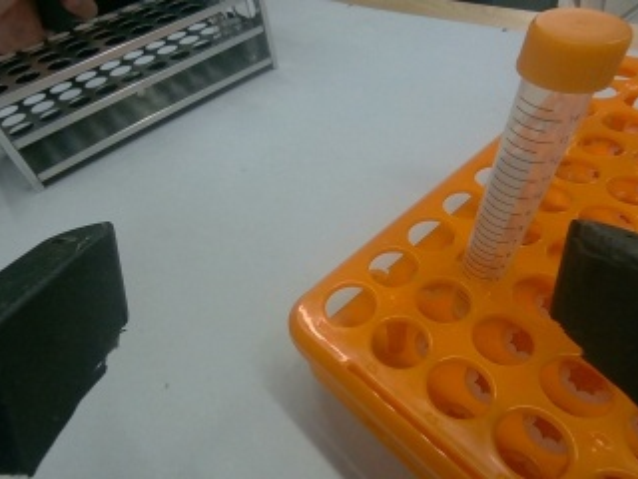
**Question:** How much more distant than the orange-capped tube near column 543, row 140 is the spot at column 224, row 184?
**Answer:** About 18.9 centimeters

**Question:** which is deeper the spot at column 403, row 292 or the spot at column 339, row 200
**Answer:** The spot at column 339, row 200

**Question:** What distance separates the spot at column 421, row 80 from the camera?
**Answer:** About 36.1 centimeters

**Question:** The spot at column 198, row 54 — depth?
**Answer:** About 36.5 centimeters

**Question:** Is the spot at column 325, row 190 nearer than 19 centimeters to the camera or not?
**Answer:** No

